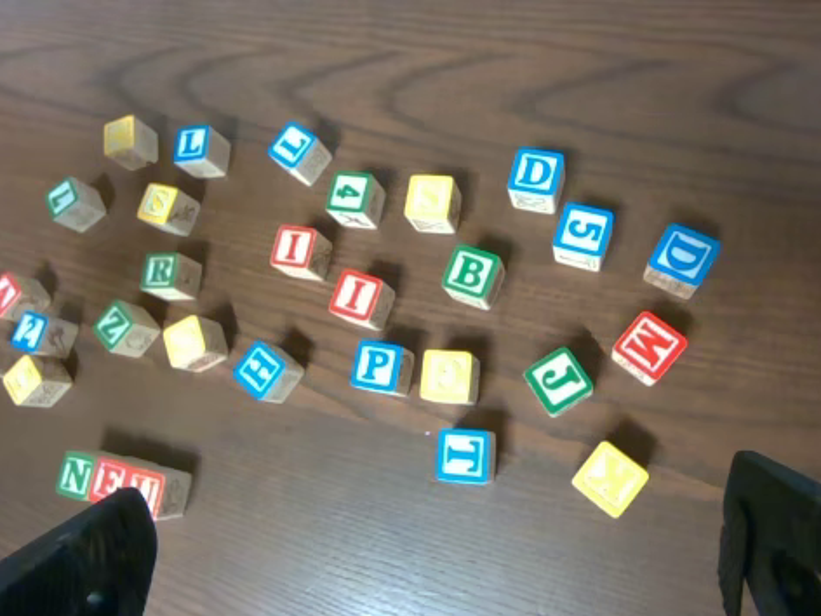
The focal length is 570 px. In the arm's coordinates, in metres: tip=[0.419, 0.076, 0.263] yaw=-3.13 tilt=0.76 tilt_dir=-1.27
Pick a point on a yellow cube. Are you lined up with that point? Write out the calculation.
Yellow cube: pixel (611, 479)
Going straight down, the gripper lands at: (534, 494)
Gap right in the image ≈ 0.044 m
Gap up in the image ≈ 0.008 m
Image right, in the arm's axes = (cos(yaw), sin(yaw)) = (cos(-3.13), sin(-3.13)) = (-1.000, -0.012)
Image up, in the arm's axes = (-sin(yaw), cos(yaw)) = (0.012, -1.000)
Move = gap right * image right + gap up * image up = 0.044 * (-1.000, -0.012) + 0.008 * (0.012, -1.000) = (-0.044, -0.009) m
Target = tip + move = (0.419, 0.076) + (-0.044, -0.009) = (0.375, 0.067) m
Distance to move = sqrt((-0.044)^2 + (-0.009)^2) = 0.045 m
Lined up (within 0.02 m)? 0.045 >= 0.02, so no
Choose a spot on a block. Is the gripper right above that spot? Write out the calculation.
Block: pixel (686, 254)
Going straight down, the gripper lands at: (534, 494)
Gap right in the image ≈ 0.096 m
Gap up in the image ≈ 0.132 m
Image right, in the arm's axes = (cos(yaw), sin(yaw)) = (cos(-3.13), sin(-3.13)) = (-1.000, -0.012)
Image up, in the arm's axes = (-sin(yaw), cos(yaw)) = (0.012, -1.000)
Move = gap right * image right + gap up * image up = 0.096 * (-1.000, -0.012) + 0.132 * (0.012, -1.000) = (-0.094, -0.133) m
Target = tip + move = (0.419, 0.076) + (-0.094, -0.133) = (0.325, -0.057) m
Distance to move = sqrt((-0.094)^2 + (-0.133)^2) = 0.163 m
Lined up (within 0.02 m)? 0.163 >= 0.02, so no
